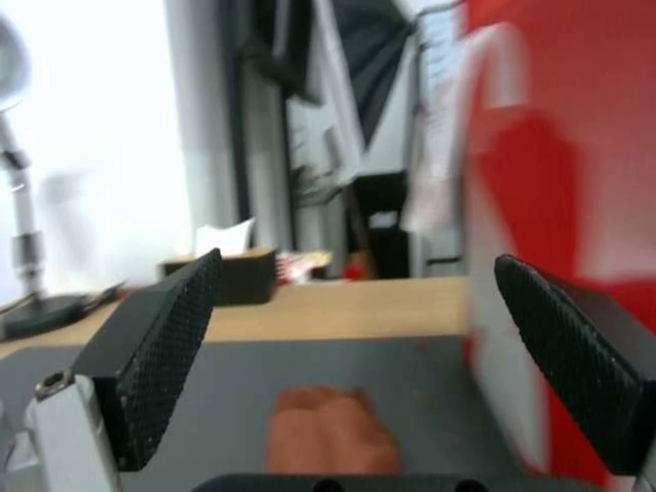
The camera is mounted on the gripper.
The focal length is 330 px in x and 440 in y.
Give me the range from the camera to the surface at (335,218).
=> Roughly 274.5 cm.
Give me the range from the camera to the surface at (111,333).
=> Roughly 7.7 cm.
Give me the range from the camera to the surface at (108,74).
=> Roughly 76.7 cm.
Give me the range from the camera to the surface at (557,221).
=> Roughly 18.4 cm.
